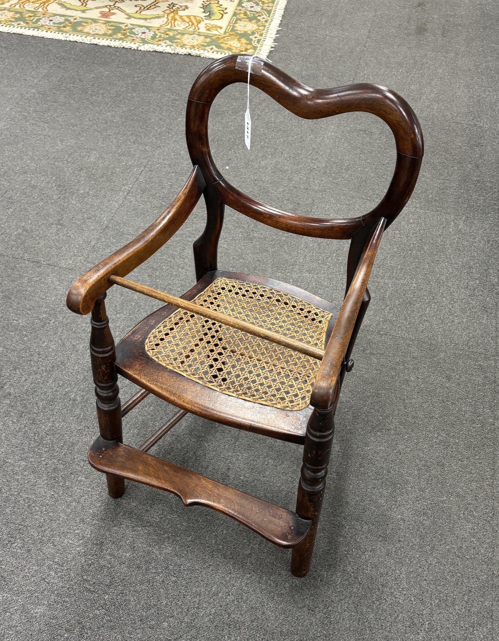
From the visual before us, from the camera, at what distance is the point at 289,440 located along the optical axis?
3.63 feet

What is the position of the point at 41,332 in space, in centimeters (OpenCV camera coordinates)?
(-59, 3, 177)

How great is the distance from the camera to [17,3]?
328cm

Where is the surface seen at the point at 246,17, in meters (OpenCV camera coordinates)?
(-0.02, -1.56, 3.23)

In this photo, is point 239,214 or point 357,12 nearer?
point 239,214

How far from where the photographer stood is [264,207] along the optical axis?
1312mm

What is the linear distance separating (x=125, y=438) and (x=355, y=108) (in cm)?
95

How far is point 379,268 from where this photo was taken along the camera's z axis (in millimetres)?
2037

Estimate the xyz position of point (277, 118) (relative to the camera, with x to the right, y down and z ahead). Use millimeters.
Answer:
(116, -838, 2602)

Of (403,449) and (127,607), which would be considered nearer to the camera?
(127,607)

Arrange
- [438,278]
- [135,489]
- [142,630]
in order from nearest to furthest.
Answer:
[142,630]
[135,489]
[438,278]

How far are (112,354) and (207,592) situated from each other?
0.54 meters

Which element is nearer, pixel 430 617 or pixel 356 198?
pixel 430 617

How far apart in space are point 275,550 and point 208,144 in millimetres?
872

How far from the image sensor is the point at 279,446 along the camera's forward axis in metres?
1.57

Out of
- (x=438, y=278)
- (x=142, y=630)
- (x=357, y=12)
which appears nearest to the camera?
(x=142, y=630)

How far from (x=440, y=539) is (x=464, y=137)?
176 centimetres

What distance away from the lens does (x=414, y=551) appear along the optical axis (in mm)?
1381

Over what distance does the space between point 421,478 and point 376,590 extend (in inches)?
12.0

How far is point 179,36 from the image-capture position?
3.07m

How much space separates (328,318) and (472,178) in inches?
53.0

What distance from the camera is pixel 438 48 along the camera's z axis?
10.2 ft

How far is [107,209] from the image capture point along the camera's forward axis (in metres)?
2.18
